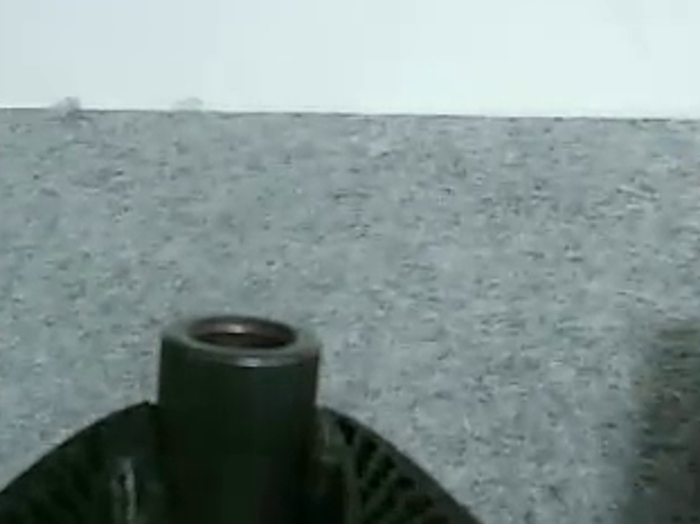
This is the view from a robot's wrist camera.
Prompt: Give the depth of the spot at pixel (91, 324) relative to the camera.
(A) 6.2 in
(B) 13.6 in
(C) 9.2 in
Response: B

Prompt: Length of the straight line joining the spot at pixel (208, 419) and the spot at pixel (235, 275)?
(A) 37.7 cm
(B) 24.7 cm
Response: B

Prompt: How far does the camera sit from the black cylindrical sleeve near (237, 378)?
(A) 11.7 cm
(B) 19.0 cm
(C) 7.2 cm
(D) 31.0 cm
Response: A

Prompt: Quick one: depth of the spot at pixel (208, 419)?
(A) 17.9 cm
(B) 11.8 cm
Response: B

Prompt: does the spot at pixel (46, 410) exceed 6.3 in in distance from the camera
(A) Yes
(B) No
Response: A

